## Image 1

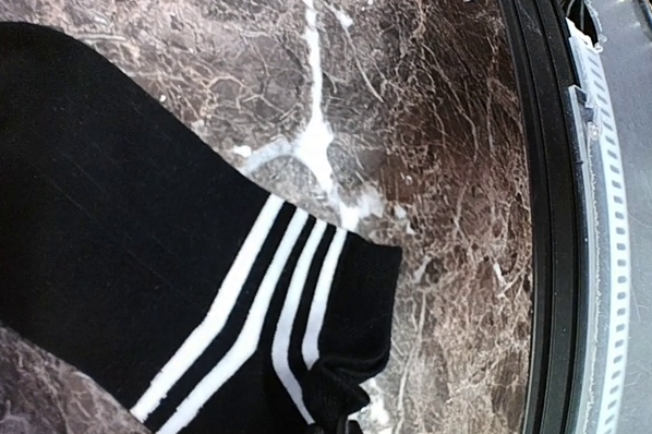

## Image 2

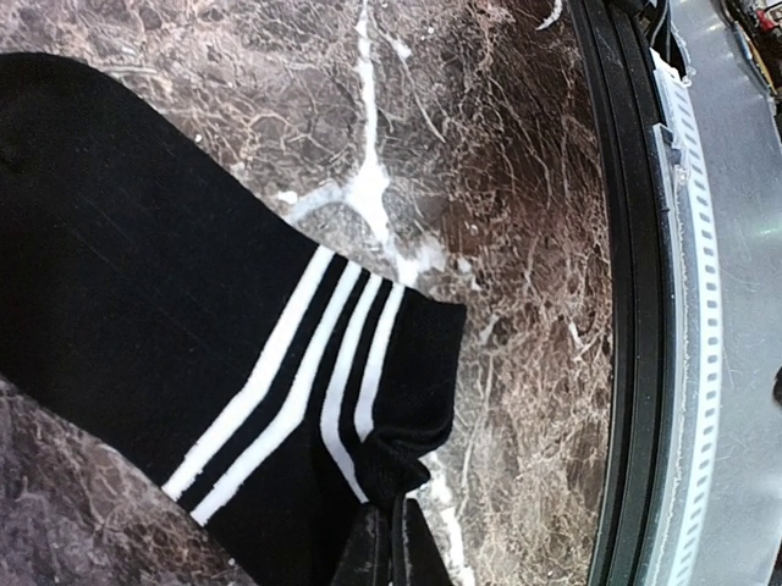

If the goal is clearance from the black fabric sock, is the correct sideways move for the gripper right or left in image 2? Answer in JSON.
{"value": "right"}

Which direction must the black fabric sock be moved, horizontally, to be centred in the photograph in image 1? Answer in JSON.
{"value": "right"}

